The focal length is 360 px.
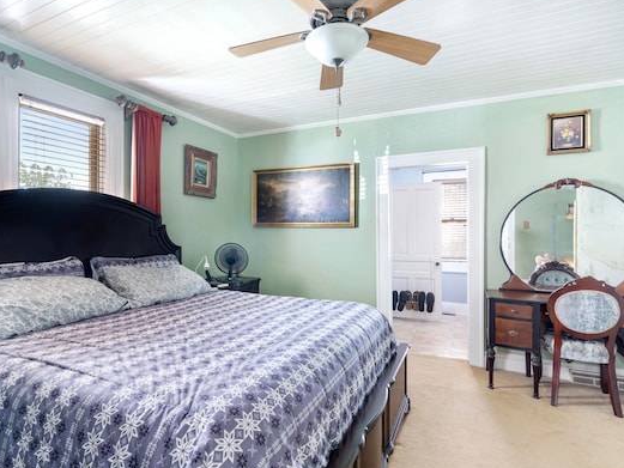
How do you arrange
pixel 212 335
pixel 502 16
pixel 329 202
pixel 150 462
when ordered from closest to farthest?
pixel 150 462
pixel 212 335
pixel 502 16
pixel 329 202

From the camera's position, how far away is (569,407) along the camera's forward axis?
8.76ft

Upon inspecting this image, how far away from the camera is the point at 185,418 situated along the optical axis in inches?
38.7

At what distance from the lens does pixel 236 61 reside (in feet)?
8.76

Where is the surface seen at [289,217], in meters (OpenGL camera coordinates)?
(-0.28, 0.20, -4.32)

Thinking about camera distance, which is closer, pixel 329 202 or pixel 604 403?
pixel 604 403

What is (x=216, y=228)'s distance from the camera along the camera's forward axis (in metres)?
4.24

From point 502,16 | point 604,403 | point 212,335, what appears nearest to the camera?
point 212,335

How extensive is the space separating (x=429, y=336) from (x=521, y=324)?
1701mm

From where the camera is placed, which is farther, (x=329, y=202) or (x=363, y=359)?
(x=329, y=202)

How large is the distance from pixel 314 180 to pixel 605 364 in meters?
3.07

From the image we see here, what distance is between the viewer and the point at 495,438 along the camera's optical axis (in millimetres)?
2258

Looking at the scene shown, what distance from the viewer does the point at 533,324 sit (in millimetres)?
2876

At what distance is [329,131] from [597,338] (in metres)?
3.07

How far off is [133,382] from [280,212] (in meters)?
3.29

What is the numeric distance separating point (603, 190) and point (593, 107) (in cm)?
72

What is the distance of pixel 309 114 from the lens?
3896 mm

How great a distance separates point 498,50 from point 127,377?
294cm

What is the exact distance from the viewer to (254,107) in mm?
3647

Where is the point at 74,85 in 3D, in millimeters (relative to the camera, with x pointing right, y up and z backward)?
(-1828, 1142, -2713)

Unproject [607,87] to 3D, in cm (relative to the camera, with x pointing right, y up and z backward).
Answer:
(249, 123, -312)

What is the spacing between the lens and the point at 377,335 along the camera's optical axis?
2.14 meters

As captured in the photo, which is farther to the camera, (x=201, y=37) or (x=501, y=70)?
(x=501, y=70)
